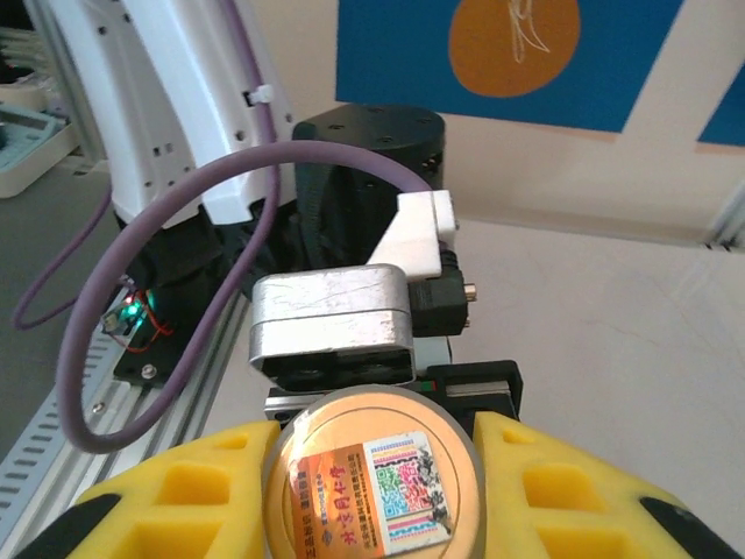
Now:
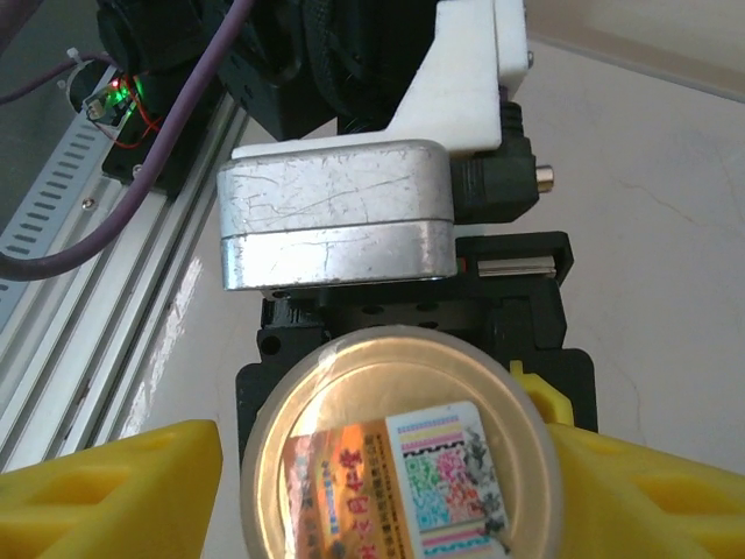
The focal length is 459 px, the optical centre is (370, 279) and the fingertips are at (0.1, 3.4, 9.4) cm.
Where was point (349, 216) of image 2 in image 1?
[340, 307]
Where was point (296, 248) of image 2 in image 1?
[303, 329]
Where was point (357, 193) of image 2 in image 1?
[346, 294]
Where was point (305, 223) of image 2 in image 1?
[310, 312]
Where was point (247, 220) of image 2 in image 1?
[272, 312]
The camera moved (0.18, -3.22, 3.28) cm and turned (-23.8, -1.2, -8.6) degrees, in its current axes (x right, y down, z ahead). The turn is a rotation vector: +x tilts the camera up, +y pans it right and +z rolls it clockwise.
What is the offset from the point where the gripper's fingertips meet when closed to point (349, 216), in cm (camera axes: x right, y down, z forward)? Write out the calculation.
Same point in image 1: (340, 307)
Lens distortion: small
With the camera's turn undone = (340, 307) rotated by (23.8, 1.2, 8.6) degrees = (359, 105)
Disparity in y = 105 - 216 = -111 px
Pixels from centre = 105 - 279 = -174 px
Depth = (focal length * move down - pixels from centre * move ahead) / disparity = (459 * (-3.22) - (-174) * 3.28) / (-111) = (-1477.98 - (-570.72)) / (-111) = -907.26 / (-111) = 8.2 cm
Right of the camera = (x - centre x) * depth / focal length = (349 - 370) * 8.2 / 459 = -0.4 cm
Down from the camera = (y - centre y) * depth / focal length = (216 - 279) * 8.2 / 459 = -1.1 cm
Offset = (right, down, depth) - fingertips = (-0.4, -1.1, 8.2) - (0.1, 3.4, 9.4) = (-0.5, -4.5, -1.2) cm
Between the fingers? no
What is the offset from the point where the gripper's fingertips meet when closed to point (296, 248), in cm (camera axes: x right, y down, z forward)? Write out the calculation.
Same point in image 1: (303, 329)
Lens distortion: small
With the camera's turn undone = (303, 329) rotated by (23.8, 1.2, 8.6) degrees = (318, 124)
Disparity in y = 124 - 248 = -124 px
Pixels from centre = 124 - 279 = -155 px
Depth = (focal length * move down - pixels from centre * move ahead) / disparity = (459 * (-3.22) - (-155) * 3.28) / (-124) = (-1477.98 - (-508.4)) / (-124) = -969.58 / (-124) = 7.8 cm
Right of the camera = (x - centre x) * depth / focal length = (296 - 370) * 7.8 / 459 = -1.3 cm
Down from the camera = (y - centre y) * depth / focal length = (248 - 279) * 7.8 / 459 = -0.5 cm
Offset = (right, down, depth) - fingertips = (-1.3, -0.5, 7.8) - (0.1, 3.4, 9.4) = (-1.4, -3.9, -1.6) cm
Between the fingers? no
